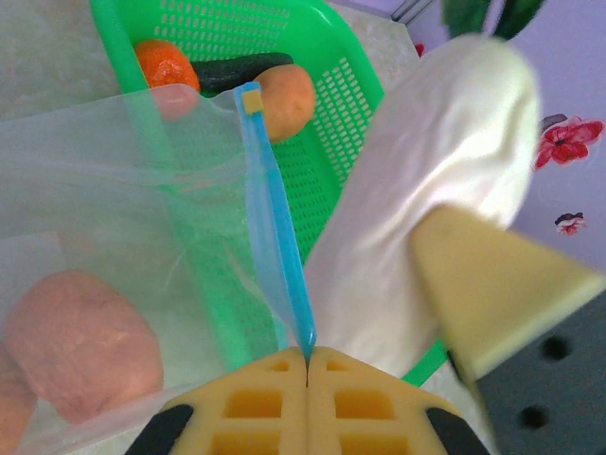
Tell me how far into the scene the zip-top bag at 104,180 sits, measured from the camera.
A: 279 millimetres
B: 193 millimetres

A

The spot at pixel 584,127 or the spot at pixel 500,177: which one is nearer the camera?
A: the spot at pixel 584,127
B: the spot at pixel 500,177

B

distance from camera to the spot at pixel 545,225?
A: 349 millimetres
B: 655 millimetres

B

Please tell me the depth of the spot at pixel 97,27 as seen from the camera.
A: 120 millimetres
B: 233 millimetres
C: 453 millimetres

B

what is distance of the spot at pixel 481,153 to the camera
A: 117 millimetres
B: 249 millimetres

A

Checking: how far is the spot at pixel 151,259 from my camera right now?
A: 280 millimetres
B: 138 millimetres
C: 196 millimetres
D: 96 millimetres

A

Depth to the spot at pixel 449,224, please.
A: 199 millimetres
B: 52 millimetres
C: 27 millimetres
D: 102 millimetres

D

